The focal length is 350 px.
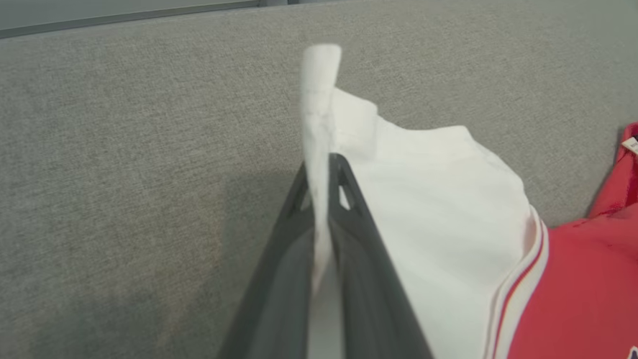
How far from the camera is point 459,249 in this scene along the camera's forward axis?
176 millimetres

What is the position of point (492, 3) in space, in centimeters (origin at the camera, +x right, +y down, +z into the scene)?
(17.2, -17.4, 32.8)

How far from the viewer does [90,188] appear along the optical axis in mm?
145

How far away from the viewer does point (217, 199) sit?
0.528 ft

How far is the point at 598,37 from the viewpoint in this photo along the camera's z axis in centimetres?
37.3

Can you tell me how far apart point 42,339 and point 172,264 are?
0.049 meters

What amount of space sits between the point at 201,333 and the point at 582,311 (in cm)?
20.4

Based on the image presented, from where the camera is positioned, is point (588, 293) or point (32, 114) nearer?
point (32, 114)

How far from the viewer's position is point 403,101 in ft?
0.735

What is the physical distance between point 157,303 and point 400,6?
0.269 meters

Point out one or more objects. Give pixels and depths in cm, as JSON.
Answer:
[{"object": "white sleeve", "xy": [444, 222], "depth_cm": 17.7}]

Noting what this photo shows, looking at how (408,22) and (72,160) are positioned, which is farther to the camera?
(408,22)

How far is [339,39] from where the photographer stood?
234mm

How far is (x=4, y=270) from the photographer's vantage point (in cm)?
12.6

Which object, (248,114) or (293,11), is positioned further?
(293,11)

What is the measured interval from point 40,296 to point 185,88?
0.361 feet

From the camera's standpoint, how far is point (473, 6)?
12.34 inches

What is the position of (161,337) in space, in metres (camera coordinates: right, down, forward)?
(-0.059, 0.060, 0.136)
